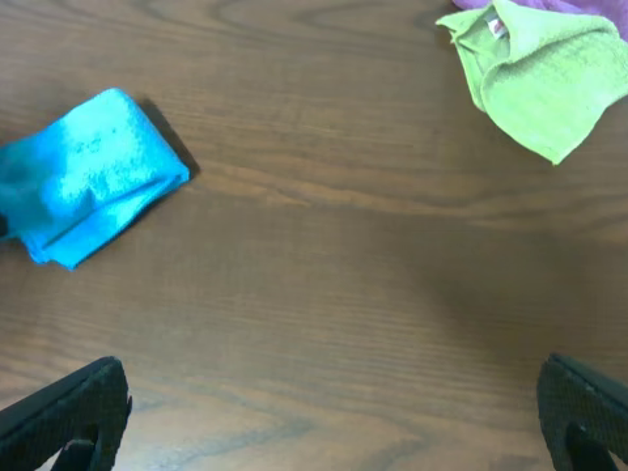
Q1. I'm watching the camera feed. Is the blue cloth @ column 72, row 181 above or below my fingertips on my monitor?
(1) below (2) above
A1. (2)

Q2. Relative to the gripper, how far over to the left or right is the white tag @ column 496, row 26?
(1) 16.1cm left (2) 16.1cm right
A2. (2)

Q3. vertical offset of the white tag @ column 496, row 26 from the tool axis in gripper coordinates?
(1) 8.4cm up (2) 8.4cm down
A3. (1)

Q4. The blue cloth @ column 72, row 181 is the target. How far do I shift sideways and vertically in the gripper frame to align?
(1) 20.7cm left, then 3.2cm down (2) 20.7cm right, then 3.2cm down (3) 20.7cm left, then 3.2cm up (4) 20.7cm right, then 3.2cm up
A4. (1)

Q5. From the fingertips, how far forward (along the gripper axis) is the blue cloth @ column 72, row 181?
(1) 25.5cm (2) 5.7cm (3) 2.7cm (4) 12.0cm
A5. (1)

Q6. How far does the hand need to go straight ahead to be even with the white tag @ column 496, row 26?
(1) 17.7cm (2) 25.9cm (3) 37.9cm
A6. (3)

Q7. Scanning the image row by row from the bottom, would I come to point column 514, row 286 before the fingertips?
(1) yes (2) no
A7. (2)

